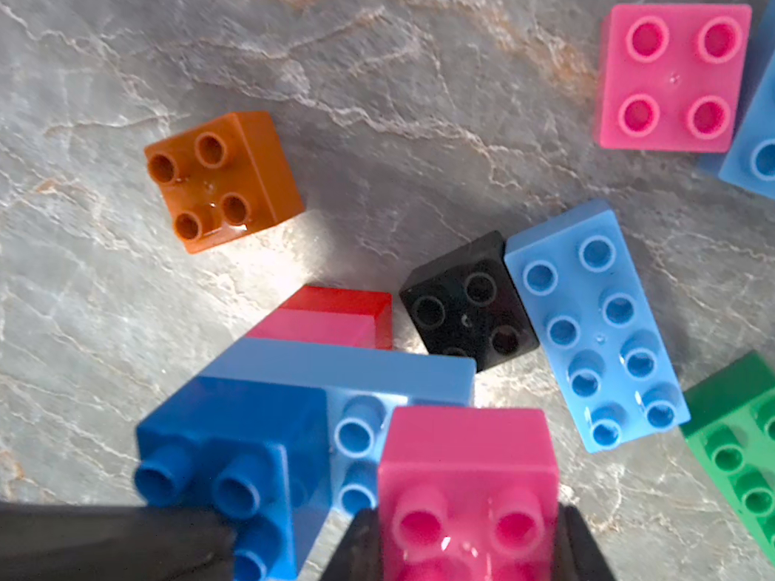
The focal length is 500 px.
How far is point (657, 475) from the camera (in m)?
0.171
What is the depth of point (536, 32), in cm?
13.9
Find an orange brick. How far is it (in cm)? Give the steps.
Pixel: (220, 171)
Endpoints: (166, 202), (285, 157)
Apparent size = sqrt((285 - 166)^2 + (202 - 157)^2) = 127 px
Actual size: about 3.6 cm
Depth = focal length * actual size / apparent size = 500 * 3.6 / 127 = 14.2 cm
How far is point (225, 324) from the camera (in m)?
0.177
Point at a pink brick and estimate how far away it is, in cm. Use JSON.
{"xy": [466, 463], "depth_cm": 8.5}
